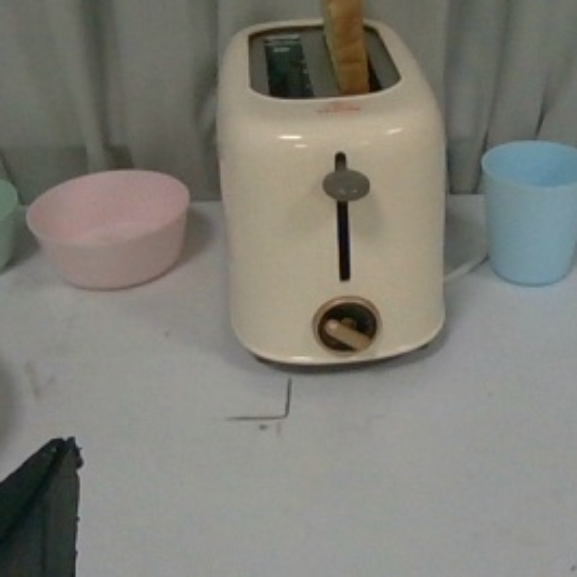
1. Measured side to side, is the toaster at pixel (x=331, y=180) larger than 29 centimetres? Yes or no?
no
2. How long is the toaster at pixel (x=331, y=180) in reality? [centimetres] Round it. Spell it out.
twenty centimetres
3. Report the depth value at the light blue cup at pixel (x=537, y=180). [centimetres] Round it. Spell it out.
sixty-two centimetres
